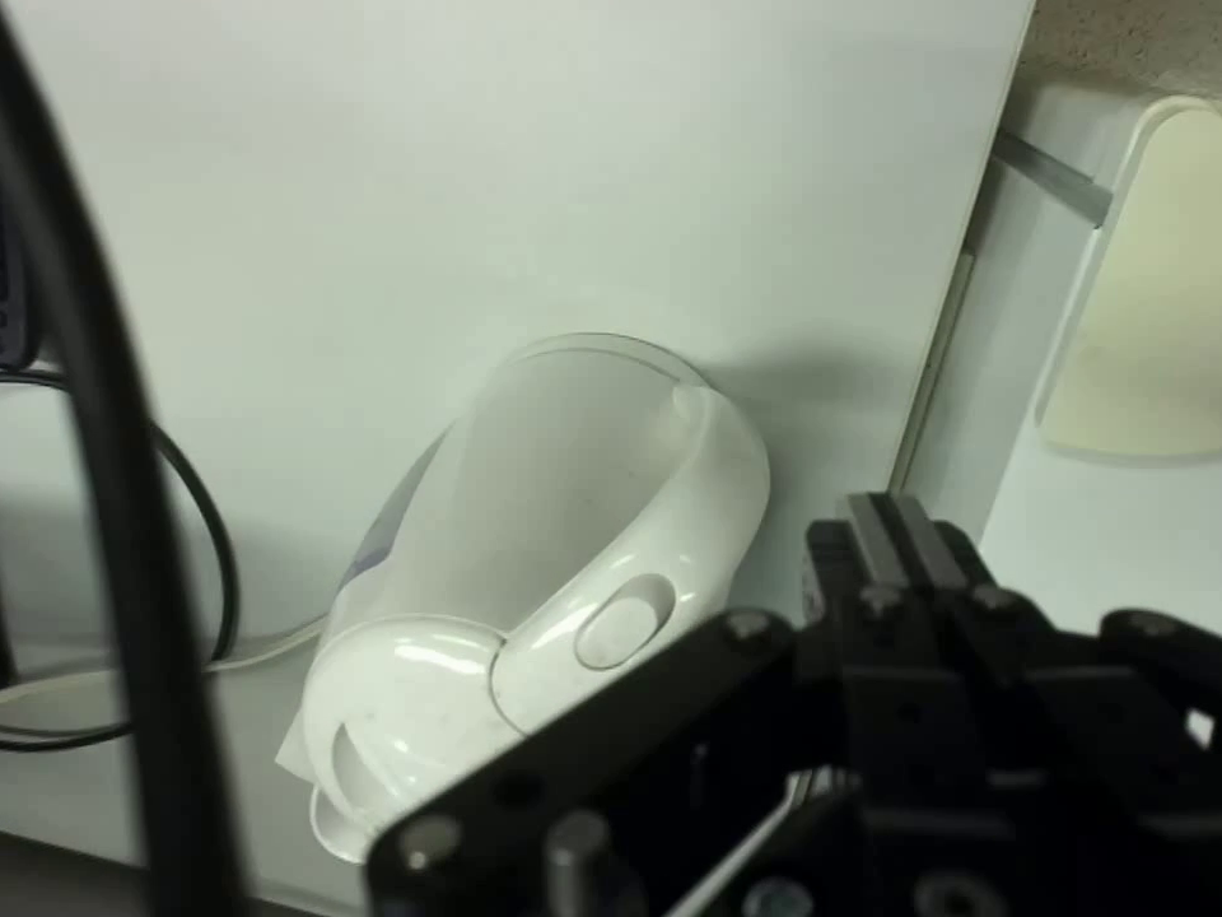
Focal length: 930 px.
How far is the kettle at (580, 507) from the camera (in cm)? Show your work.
True size ≈ 17.0 cm
Endpoints: (301, 702), (732, 402)
Size in pixels = sqrt((732 - 301)^2 + (702 - 402)^2) = 525 px
Depth = focal length * true size / size in pixels = 930 * 17.0 / 525 = 30.1 cm
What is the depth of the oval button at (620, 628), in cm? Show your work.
True size ≈ 3.3 cm
Endpoints: (585, 665), (667, 580)
Size in pixels = sqrt((667 - 585)^2 + (665 - 580)^2) = 118 px
Depth = focal length * true size / size in pixels = 930 * 3.3 / 118 = 26.0 cm
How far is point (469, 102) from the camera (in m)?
0.430
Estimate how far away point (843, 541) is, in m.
0.159
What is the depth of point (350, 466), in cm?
51.7
